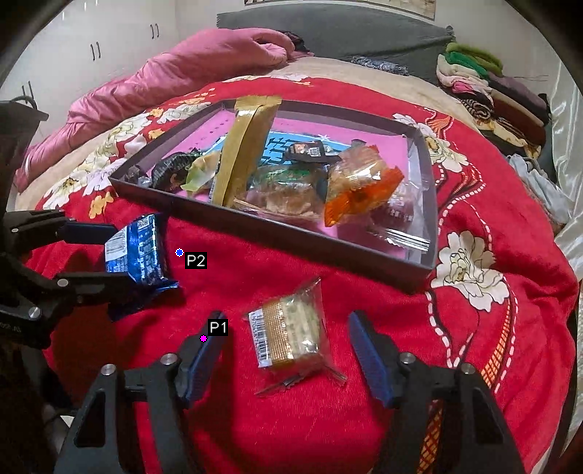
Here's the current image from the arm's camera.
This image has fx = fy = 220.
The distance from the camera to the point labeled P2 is fifteen centimetres.
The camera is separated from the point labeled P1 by nine centimetres.
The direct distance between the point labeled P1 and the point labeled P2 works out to eight centimetres.
